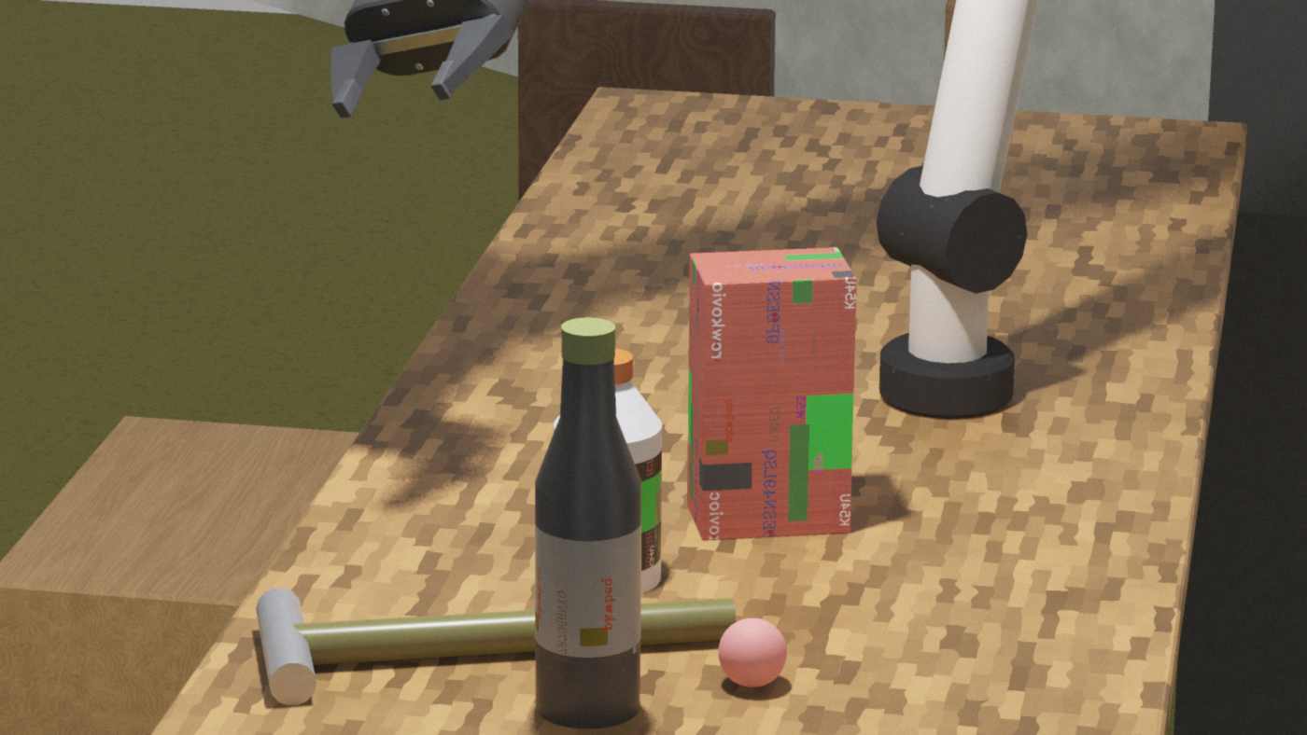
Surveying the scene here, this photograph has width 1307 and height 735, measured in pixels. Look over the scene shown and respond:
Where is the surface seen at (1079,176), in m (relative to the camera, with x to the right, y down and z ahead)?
(0.347, -0.155, 3.273)

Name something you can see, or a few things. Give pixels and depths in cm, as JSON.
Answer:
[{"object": "bottle", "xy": [587, 547], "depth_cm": 223.9}, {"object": "box", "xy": [770, 393], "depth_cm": 251.2}]

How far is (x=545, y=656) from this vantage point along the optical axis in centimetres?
227.4

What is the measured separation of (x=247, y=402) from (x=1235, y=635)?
6.175 ft

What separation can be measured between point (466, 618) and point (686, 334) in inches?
23.16

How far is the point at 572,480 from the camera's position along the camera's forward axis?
7.319ft

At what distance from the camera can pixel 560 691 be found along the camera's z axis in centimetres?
227.3

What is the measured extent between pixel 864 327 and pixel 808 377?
1.362 feet

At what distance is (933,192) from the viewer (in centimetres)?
272.1

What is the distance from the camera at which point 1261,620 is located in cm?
375.2

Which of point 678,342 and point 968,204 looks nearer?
point 968,204

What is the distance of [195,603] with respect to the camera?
3.63 metres

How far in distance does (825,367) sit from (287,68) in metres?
4.38

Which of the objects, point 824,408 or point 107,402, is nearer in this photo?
point 824,408

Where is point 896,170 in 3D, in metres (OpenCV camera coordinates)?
(0.199, -0.161, 3.287)

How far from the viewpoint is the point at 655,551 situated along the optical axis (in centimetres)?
246.2

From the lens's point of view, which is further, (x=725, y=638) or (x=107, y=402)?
(x=107, y=402)

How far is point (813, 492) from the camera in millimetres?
2539
